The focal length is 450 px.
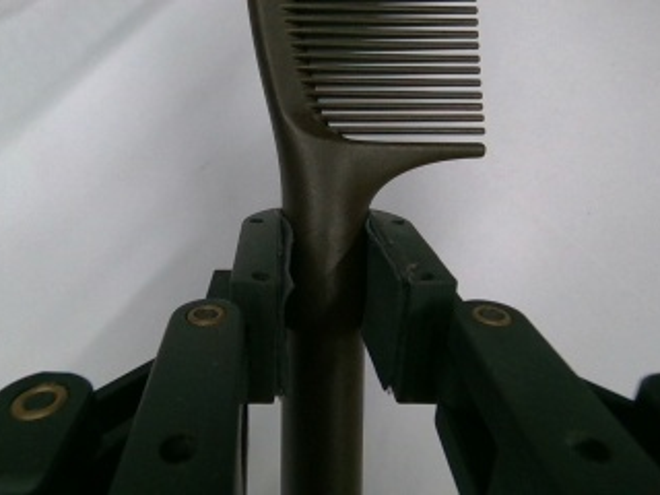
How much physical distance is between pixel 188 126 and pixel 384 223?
0.091 m

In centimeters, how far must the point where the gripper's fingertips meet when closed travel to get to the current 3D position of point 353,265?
1.3

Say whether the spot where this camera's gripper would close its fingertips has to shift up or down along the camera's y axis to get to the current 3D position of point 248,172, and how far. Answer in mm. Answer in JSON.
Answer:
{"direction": "up", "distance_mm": 29}

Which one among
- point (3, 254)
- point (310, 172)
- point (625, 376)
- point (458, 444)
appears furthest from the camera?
point (625, 376)

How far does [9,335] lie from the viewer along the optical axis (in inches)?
5.20

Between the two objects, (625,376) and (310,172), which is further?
(625,376)

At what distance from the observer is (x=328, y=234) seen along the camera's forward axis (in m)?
0.098

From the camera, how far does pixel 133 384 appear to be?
67 mm

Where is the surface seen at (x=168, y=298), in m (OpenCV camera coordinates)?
(-0.053, 0.017, 0.143)

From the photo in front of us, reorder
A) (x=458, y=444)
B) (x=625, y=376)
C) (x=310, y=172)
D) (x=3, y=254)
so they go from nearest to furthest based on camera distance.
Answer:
(x=458, y=444) < (x=310, y=172) < (x=3, y=254) < (x=625, y=376)

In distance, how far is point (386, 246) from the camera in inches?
3.60

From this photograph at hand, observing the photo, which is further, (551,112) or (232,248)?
(551,112)

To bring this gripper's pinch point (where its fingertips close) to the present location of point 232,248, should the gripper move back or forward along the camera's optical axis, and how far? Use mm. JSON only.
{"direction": "forward", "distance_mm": 38}

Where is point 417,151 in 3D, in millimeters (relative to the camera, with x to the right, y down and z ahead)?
(18, -20, 95)

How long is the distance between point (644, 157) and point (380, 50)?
0.469 feet

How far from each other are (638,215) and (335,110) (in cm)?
14.3

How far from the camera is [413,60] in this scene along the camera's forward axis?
0.323ft

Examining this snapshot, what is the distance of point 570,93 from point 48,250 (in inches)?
8.02

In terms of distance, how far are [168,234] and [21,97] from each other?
0.238 ft

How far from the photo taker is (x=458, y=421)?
0.073 m

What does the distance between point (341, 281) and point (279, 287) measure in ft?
0.074

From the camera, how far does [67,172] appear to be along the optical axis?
14.6cm

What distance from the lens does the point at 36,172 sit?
14.4cm

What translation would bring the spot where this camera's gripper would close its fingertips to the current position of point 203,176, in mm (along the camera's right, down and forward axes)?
(-45, -27, 42)

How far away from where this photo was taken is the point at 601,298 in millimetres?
169

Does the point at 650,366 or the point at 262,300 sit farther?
the point at 650,366

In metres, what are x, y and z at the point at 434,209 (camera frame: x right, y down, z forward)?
(0.037, -0.014, 0.165)
